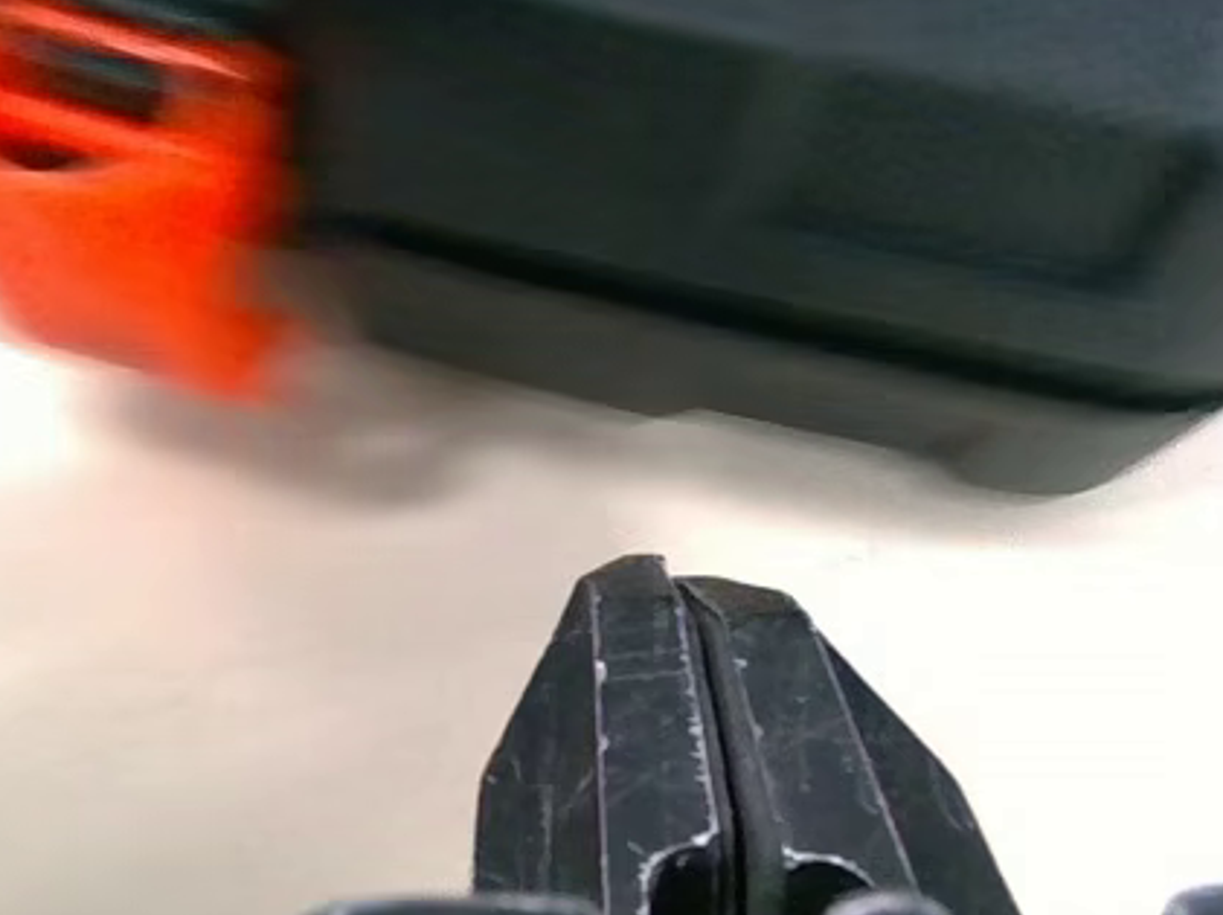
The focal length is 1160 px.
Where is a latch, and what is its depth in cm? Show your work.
Position in the image: (74, 167)
Edges: (15, 332), (105, 13)
Apparent size = sqrt((105 - 15)**2 + (332 - 13)**2) = 331 px
Physical size ~ 3.2 cm
Depth = focal length * physical size / apparent size = 1160 * 3.2 / 331 = 11.2 cm
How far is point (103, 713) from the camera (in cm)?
12.0
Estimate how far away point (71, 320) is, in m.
0.113
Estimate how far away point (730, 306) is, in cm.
12.4
